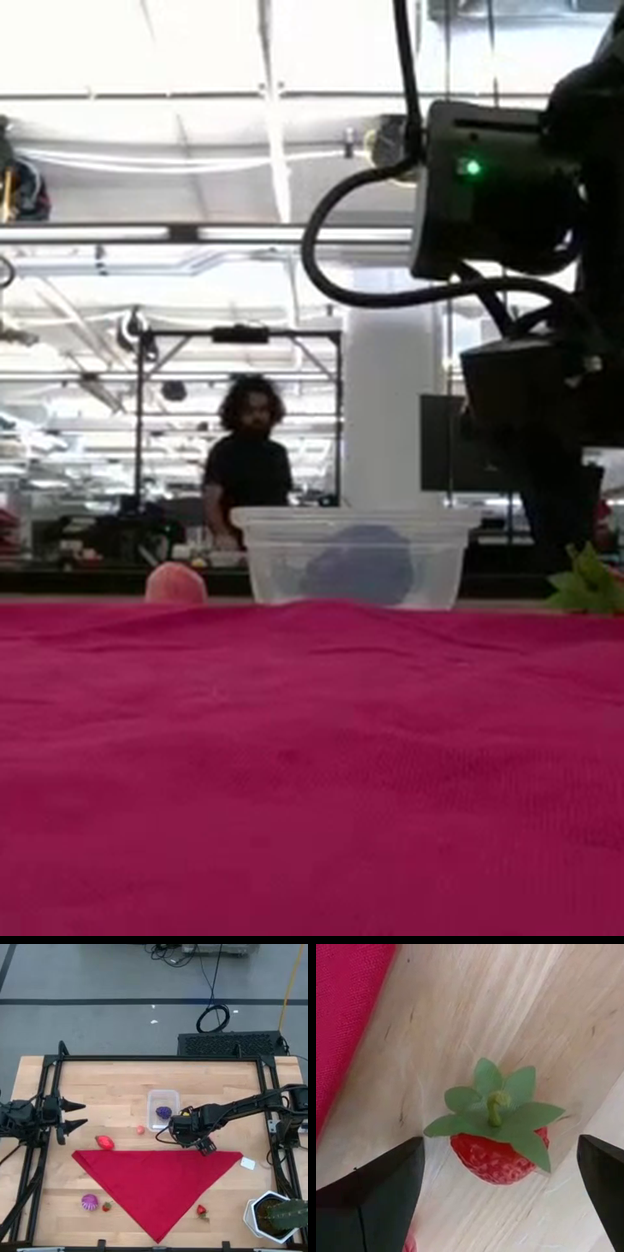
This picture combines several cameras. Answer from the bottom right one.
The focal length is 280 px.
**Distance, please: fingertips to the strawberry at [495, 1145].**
about 3 centimetres

